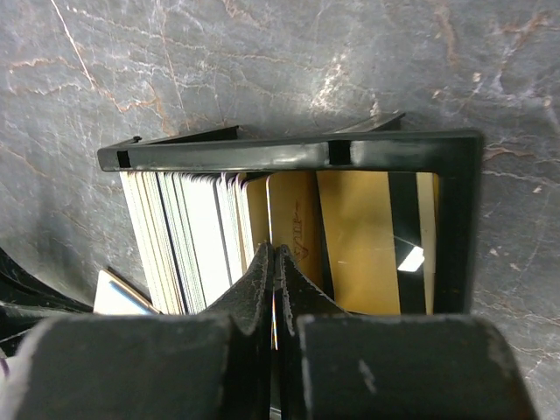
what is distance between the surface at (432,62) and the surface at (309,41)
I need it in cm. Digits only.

5.8

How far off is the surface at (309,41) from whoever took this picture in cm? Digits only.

16.6

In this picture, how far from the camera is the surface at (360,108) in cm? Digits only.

16.5

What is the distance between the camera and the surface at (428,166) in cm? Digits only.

9.9

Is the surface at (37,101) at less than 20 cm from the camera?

No.

